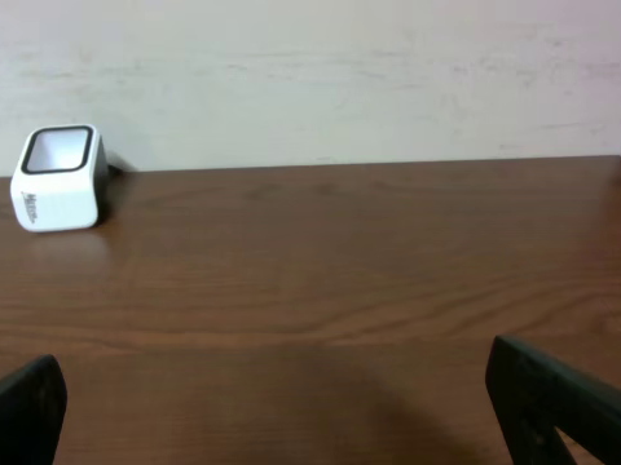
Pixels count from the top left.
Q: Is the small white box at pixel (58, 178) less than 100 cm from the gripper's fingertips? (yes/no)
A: Yes
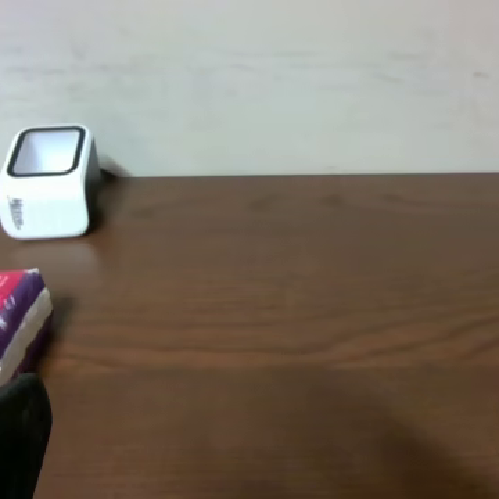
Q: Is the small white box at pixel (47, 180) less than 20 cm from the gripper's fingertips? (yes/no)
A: No
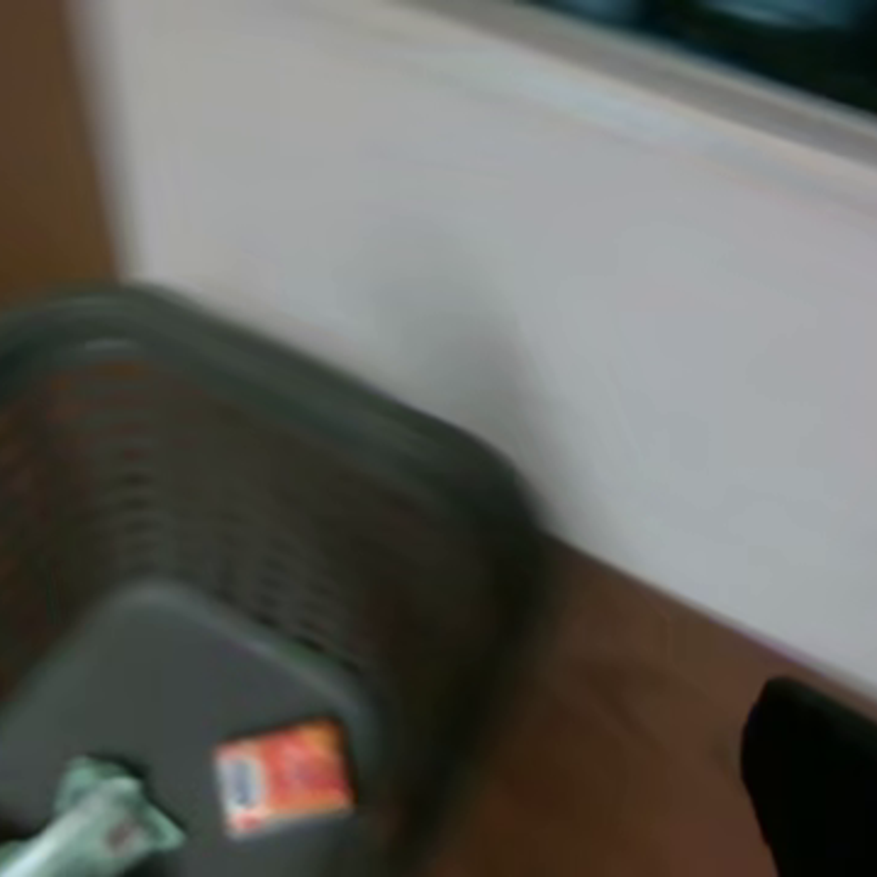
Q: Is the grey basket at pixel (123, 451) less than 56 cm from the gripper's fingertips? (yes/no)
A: Yes
